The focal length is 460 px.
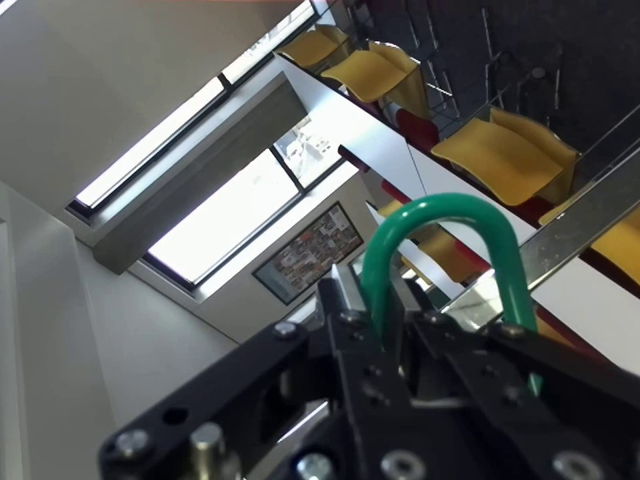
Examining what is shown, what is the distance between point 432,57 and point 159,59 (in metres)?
1.866

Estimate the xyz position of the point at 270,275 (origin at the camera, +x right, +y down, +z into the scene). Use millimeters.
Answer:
(-556, 387, 5012)

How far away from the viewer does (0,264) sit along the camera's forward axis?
5.380ft

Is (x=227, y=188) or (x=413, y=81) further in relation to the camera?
(x=227, y=188)

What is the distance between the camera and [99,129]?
10.302 ft

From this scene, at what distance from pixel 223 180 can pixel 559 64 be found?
256.2 cm

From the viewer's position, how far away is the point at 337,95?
2.730 metres

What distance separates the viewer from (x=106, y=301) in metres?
3.249

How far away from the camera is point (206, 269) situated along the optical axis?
471.3cm

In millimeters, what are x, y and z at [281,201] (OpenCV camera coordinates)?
(-414, -401, 4742)

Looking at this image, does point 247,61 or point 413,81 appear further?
point 247,61

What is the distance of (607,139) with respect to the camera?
7.655 feet

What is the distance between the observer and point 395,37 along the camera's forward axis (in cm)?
330.9

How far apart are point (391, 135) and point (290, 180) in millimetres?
2275

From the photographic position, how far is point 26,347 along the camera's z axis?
57.25 inches

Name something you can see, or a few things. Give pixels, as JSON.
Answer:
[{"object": "hanger", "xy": [453, 205]}]

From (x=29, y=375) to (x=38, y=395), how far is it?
0.076 m

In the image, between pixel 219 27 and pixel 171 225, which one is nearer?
pixel 219 27
